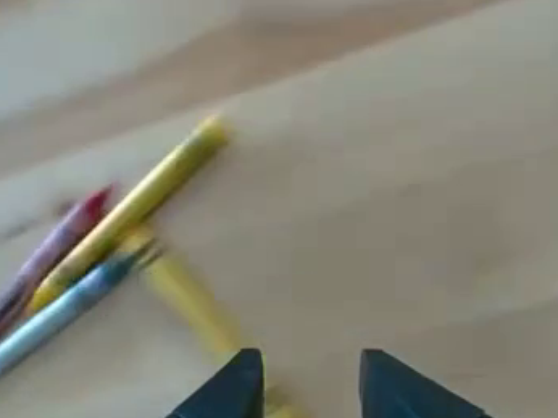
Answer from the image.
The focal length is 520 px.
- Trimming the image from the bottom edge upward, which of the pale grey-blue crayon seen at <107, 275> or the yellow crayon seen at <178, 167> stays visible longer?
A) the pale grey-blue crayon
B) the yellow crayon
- B
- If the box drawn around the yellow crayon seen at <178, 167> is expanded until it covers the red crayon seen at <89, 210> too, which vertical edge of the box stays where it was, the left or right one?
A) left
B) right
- B
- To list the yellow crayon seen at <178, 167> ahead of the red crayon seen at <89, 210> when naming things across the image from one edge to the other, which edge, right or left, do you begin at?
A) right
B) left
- A
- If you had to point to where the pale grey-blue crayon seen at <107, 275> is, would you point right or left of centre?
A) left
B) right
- A
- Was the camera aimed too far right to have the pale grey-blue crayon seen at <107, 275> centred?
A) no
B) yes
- B
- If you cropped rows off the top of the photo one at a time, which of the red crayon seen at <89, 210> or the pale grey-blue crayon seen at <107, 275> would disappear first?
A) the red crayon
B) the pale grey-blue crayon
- A
